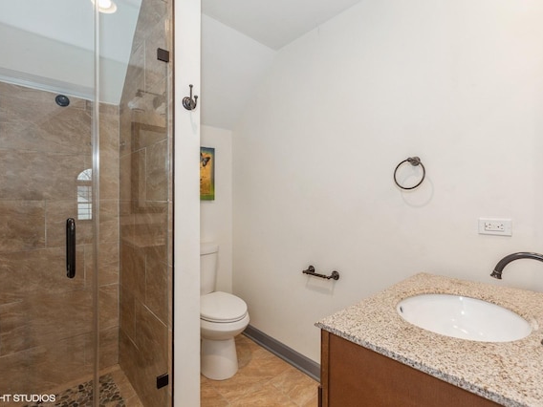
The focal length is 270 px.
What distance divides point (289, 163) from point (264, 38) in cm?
94

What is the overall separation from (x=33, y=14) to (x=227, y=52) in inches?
44.1

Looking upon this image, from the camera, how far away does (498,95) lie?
3.84 ft

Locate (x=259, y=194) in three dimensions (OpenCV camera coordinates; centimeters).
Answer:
(-10, -8, 238)

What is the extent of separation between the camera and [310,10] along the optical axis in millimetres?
1739

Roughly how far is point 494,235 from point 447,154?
0.43 m

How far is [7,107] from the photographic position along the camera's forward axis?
1669mm

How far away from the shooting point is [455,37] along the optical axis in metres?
1.29

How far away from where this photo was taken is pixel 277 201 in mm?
2211

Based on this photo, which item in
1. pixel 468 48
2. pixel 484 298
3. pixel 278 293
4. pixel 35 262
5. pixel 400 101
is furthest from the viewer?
pixel 278 293

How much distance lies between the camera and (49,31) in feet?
5.57

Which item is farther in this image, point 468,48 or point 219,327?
point 219,327

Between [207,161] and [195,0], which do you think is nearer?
[195,0]

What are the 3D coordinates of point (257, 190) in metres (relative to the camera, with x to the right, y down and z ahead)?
(-0.12, -0.11, 2.40)

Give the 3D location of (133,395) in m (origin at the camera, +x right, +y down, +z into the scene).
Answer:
(-0.84, 1.17, 1.71)

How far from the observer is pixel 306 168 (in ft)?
6.51

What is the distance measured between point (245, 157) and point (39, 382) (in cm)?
209

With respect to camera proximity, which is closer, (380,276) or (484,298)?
(484,298)

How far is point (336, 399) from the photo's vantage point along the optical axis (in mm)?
807

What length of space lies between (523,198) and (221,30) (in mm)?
2023

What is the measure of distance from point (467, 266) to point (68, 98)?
248cm

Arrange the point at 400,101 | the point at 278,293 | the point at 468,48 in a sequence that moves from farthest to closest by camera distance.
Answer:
the point at 278,293, the point at 400,101, the point at 468,48

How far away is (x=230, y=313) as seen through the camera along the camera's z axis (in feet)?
6.20
